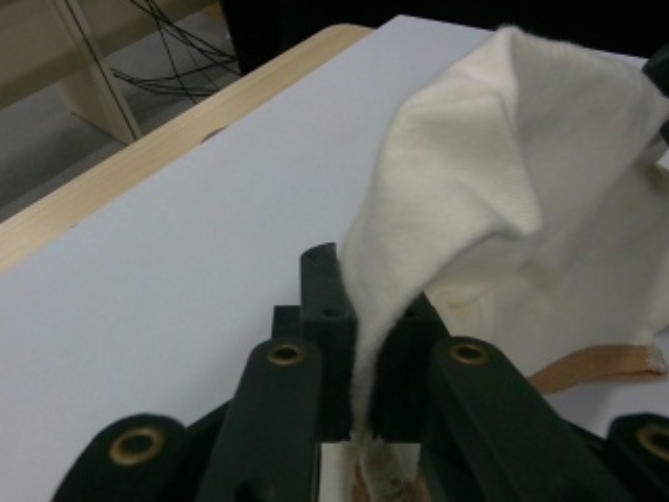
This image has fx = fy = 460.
proximity winner point (147, 233) vs point (78, 475) = point (78, 475)
proximity winner point (63, 99) vs point (425, 109) = point (425, 109)
proximity winner point (532, 344) vs point (442, 243) = point (442, 243)
3D dist point (442, 243) to point (78, 475) (m) = 0.065
lens-to-point (450, 229) distance (m) = 0.083
